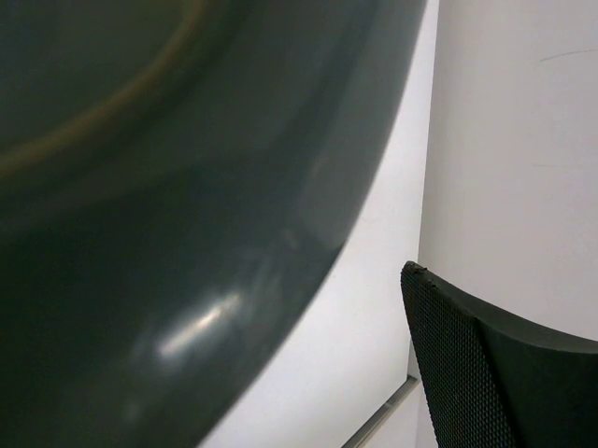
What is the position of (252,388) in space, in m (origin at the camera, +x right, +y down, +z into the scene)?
(-0.036, 0.110, 0.240)

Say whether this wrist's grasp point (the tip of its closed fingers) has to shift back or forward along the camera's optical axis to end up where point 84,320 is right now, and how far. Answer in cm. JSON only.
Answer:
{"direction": "back", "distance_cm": 6.4}

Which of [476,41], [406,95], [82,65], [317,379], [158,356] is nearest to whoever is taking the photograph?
[158,356]

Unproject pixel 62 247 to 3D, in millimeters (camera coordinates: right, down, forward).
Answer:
(-115, 12, 170)

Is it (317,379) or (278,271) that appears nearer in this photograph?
(278,271)

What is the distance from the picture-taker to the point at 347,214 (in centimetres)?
29.7

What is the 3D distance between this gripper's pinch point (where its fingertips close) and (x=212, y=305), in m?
0.088

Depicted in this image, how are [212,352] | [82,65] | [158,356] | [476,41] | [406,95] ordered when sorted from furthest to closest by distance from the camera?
[476,41], [406,95], [212,352], [82,65], [158,356]

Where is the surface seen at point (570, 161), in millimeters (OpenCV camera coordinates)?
(249, -56, 342)

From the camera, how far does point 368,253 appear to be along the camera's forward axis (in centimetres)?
33.3

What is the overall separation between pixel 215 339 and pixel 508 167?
0.333 meters

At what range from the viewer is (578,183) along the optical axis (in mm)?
340

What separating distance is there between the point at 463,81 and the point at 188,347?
37.4cm

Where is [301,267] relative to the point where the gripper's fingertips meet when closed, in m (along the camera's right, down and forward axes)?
(0.002, 0.014, 0.113)

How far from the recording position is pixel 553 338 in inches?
2.84

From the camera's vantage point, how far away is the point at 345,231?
0.299 metres

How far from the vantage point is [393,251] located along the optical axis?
37.1 cm

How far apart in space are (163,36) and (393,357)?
375 millimetres

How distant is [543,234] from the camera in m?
0.364

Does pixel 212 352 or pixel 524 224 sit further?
pixel 524 224

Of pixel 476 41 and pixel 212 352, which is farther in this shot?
pixel 476 41

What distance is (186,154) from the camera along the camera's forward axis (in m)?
0.216

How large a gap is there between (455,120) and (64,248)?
1.250 ft

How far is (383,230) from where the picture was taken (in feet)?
1.143

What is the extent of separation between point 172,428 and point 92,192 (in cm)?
12.8

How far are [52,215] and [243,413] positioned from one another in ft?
0.534

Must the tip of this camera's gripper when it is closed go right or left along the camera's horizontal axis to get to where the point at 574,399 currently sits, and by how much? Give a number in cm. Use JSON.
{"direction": "right", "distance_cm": 4.6}
